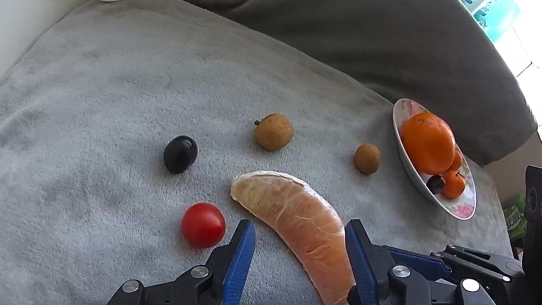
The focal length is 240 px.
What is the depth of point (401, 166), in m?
0.260
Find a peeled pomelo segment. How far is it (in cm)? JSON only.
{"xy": [302, 220], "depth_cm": 14.8}
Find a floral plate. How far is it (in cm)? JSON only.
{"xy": [465, 211], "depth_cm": 24.9}
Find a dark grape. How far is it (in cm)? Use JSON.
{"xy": [180, 154], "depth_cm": 13.0}
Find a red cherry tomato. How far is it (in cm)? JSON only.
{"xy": [203, 224], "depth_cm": 11.5}
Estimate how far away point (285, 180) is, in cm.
15.1
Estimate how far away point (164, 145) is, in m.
0.140
